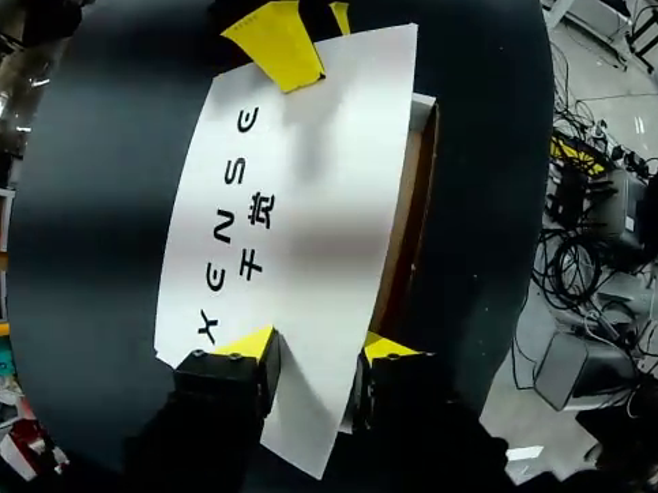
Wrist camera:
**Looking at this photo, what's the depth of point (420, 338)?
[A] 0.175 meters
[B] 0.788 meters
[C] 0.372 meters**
A

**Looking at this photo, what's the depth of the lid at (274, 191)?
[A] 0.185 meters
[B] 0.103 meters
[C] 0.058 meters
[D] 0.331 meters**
B

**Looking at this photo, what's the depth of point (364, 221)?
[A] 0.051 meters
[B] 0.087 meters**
B

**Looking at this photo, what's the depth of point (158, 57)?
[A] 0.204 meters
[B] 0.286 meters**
A

